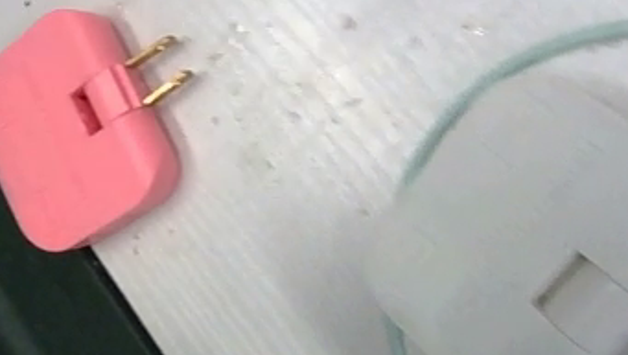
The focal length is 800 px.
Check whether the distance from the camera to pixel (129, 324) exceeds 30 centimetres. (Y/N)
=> N
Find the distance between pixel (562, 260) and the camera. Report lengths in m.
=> 0.179
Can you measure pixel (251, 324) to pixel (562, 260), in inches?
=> 3.6
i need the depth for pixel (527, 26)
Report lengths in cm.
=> 20.5
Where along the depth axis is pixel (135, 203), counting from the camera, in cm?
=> 23.2
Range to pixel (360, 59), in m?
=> 0.219
